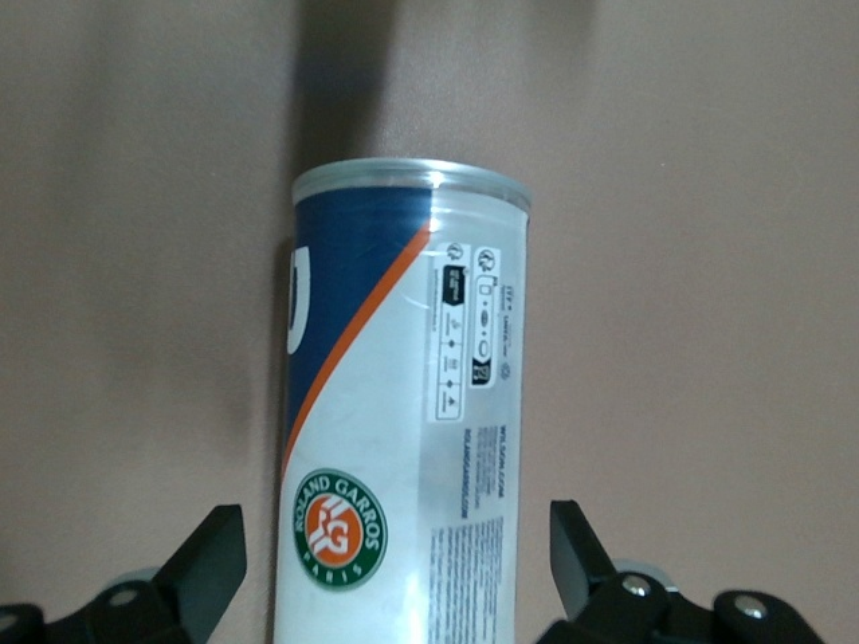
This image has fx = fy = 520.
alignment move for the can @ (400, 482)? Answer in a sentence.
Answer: That's 0 inches right and 1 inch up.
